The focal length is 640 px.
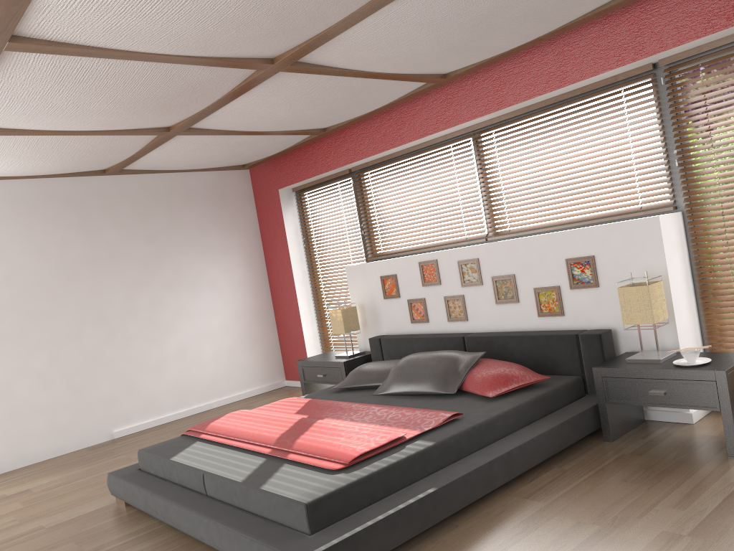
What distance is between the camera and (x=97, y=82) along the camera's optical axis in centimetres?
320

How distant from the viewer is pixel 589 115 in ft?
13.8

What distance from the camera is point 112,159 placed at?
5054 millimetres

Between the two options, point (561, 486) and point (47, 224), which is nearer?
point (561, 486)

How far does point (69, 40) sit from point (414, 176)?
123 inches

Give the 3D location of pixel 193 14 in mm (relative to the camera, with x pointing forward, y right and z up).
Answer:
(2557, -699, 1048)

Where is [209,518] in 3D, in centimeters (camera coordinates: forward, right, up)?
(291, -72, -111)

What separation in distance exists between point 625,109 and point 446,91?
134cm

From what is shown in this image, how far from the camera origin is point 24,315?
17.8 ft

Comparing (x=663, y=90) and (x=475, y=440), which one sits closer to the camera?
(x=475, y=440)

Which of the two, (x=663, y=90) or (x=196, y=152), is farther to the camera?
(x=196, y=152)

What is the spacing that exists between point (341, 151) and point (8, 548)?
3888 mm

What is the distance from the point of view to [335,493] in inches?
104

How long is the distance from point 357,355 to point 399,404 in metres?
1.61

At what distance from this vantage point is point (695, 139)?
3723mm

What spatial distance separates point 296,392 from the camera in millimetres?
6545

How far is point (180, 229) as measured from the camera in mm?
6421

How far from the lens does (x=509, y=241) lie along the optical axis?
14.5ft

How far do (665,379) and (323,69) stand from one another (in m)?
2.52

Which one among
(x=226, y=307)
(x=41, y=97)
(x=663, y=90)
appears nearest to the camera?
(x=41, y=97)

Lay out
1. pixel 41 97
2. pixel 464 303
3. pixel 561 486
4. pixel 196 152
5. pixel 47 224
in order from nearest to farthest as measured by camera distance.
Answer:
1. pixel 561 486
2. pixel 41 97
3. pixel 464 303
4. pixel 196 152
5. pixel 47 224

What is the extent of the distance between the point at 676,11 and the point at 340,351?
3799mm

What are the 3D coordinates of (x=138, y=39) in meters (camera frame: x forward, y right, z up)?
(2.79, -1.00, 1.03)
